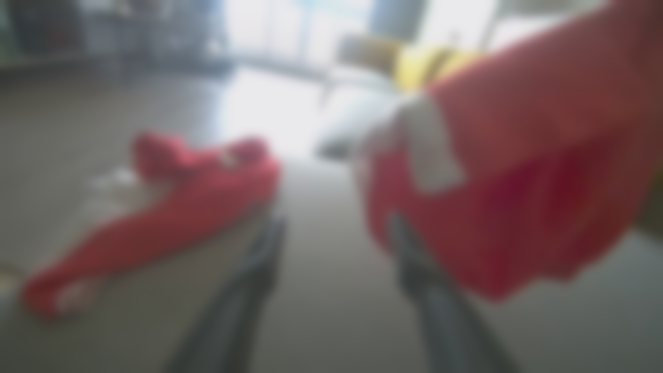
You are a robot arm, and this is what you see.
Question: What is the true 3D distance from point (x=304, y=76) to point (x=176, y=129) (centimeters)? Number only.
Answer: 219

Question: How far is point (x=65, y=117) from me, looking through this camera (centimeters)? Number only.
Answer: 119

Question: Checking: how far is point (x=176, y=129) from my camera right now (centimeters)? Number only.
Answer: 129

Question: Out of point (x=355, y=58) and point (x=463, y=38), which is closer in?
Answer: point (x=463, y=38)

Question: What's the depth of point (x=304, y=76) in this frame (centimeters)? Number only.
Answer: 314

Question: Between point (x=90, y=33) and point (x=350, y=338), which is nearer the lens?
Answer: point (x=350, y=338)

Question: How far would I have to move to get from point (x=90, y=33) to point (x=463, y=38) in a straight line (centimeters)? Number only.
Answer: 252

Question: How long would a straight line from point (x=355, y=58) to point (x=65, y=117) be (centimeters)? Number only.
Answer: 209

